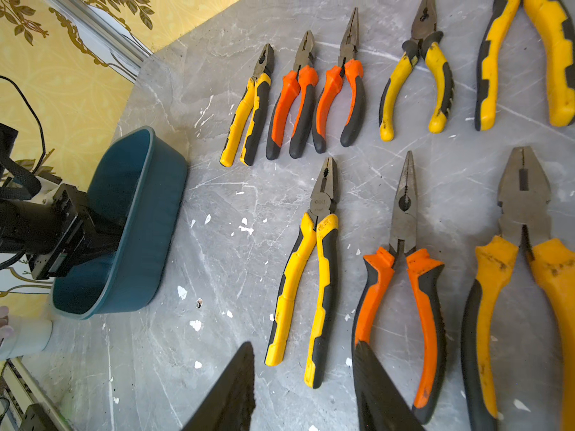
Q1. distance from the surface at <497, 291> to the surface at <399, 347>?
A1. It comes to 7.1 centimetres.

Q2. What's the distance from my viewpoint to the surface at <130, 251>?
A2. The surface at <130, 251> sits about 29.2 centimetres away.

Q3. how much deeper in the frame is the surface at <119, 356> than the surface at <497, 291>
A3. Something like 20.1 centimetres.

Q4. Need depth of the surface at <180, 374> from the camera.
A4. Somewhere near 26.6 centimetres.

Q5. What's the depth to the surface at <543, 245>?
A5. Looks like 12.8 centimetres.

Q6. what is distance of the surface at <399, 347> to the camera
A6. Roughly 16.6 centimetres from the viewpoint.

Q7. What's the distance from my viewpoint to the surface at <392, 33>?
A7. That's 25.5 centimetres.

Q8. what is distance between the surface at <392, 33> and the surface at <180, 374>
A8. approx 41.1 centimetres

